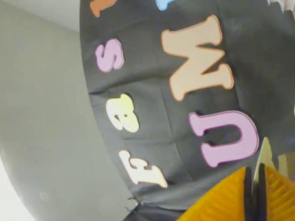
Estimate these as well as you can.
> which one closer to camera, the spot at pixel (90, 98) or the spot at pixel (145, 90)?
The spot at pixel (145, 90).
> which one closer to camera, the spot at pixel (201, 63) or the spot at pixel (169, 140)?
The spot at pixel (201, 63).
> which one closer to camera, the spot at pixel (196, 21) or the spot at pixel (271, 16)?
The spot at pixel (271, 16).
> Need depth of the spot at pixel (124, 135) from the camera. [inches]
50.7 inches.
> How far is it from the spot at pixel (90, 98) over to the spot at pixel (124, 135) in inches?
14.7 inches.
